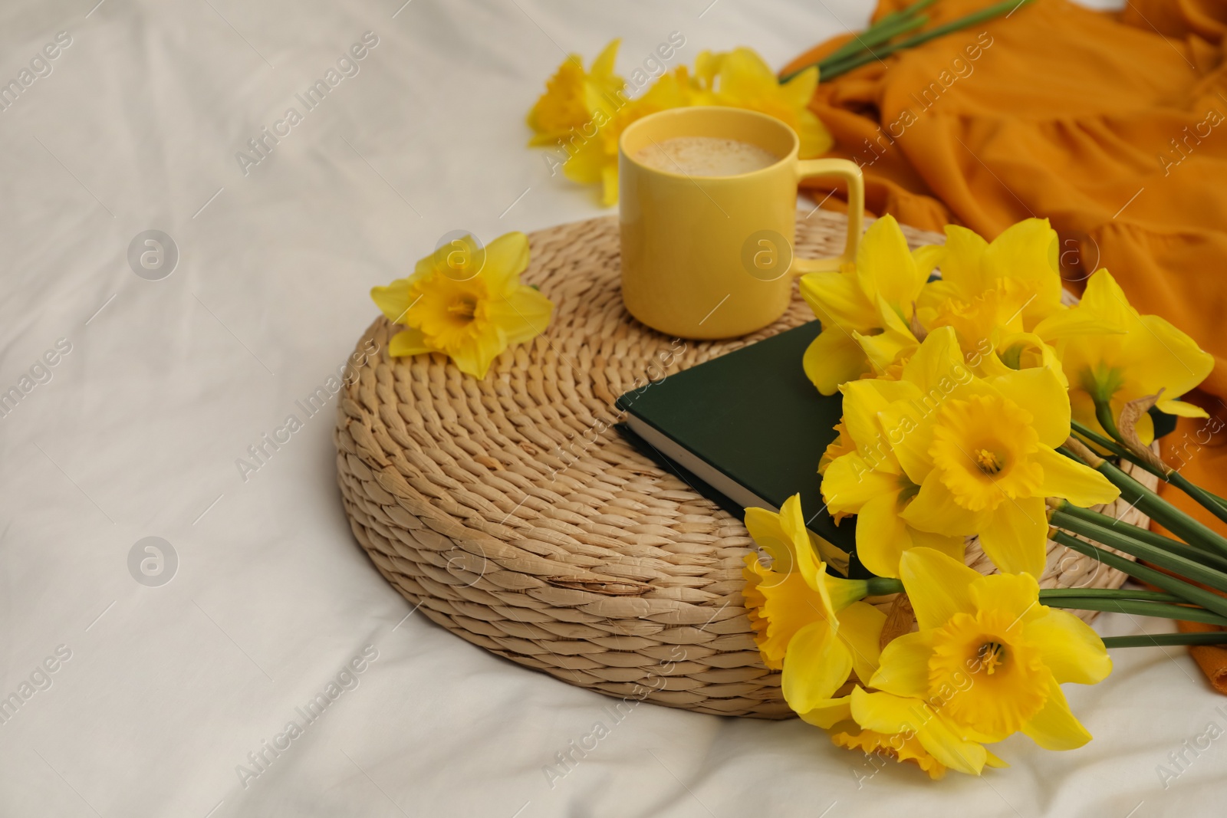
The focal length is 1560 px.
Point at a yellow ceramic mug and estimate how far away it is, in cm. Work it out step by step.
Pixel: (717, 227)
Edges: (646, 323), (791, 129)
Span in pixels = √((791 − 646)² + (323 − 129)²) = 242 px
True span ≈ 12.1 cm
Distance = focal length × true span / span in pixels = 1560 × 12.1 / 242 = 78.0 cm
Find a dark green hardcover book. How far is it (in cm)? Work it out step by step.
Pixel: (745, 429)
Edges: (627, 392), (853, 520)
Span in pixels = √((853 − 627)² + (520 − 392)²) = 260 px
True span ≈ 11.9 cm
Distance = focal length × true span / span in pixels = 1560 × 11.9 / 260 = 71.4 cm
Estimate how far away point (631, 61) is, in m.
1.12
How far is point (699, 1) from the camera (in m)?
1.14
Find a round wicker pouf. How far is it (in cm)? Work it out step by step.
Pixel: (568, 493)
Edges: (353, 382), (1114, 585)
Span in pixels = √((1114 − 353)² + (585 − 382)²) = 788 px
True span ≈ 35.8 cm
Distance = focal length × true span / span in pixels = 1560 × 35.8 / 788 = 70.9 cm
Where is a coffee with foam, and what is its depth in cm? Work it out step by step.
Pixel: (705, 156)
Edges: (635, 155), (778, 159)
Span in pixels = √((778 − 635)² + (159 − 155)²) = 143 px
True span ≈ 7.3 cm
Distance = focal length × true span / span in pixels = 1560 × 7.3 / 143 = 79.6 cm
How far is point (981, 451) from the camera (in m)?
0.60
